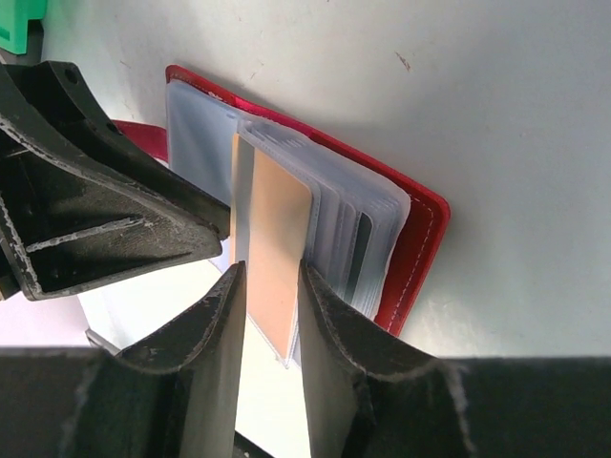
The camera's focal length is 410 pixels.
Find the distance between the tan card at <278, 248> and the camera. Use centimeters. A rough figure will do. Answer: Somewhere near 16 cm.
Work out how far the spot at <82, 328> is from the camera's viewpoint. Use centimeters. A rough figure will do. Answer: Estimated at 74 cm.
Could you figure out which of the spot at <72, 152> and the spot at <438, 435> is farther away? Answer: The spot at <72, 152>, by depth.
